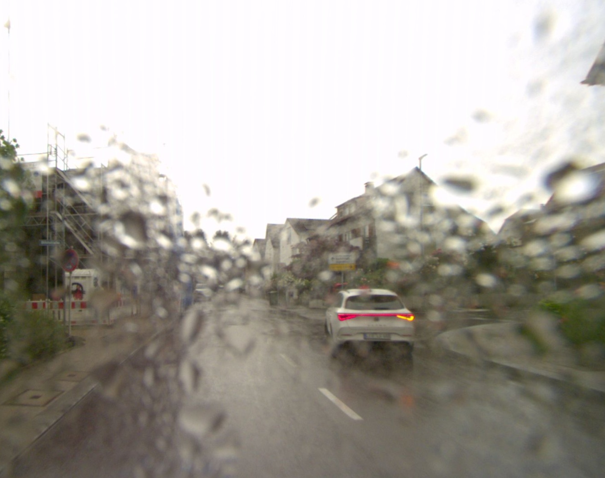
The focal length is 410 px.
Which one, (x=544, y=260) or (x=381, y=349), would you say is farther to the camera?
(x=544, y=260)

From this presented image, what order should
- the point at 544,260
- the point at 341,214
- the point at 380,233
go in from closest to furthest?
the point at 544,260, the point at 380,233, the point at 341,214

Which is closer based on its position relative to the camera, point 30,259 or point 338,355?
point 338,355

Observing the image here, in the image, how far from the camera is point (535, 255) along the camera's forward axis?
1333 inches

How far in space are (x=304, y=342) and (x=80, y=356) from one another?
6061 millimetres

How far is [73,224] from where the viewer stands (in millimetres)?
18501

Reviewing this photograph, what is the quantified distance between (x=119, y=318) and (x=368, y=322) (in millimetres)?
10324

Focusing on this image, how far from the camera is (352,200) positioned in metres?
41.4

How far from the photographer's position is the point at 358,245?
36.8 meters

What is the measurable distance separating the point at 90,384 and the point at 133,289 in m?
11.3

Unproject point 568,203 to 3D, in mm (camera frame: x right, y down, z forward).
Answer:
(19706, -2390, 38701)

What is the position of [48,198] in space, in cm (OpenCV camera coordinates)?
(-1127, -192, 1663)

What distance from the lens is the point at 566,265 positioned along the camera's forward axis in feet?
96.3

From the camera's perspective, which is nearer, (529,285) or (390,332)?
(390,332)

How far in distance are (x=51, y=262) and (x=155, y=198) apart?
19.1 feet

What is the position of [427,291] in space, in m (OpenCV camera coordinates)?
(6.38, 2.99, 24.46)

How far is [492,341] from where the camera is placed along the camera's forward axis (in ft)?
38.0

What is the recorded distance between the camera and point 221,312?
24.2 m

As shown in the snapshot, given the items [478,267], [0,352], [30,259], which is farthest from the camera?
[478,267]

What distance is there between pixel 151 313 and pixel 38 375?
46.4 feet

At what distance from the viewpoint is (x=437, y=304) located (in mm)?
24475

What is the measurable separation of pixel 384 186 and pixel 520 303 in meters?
18.7

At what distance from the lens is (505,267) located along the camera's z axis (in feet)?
86.9
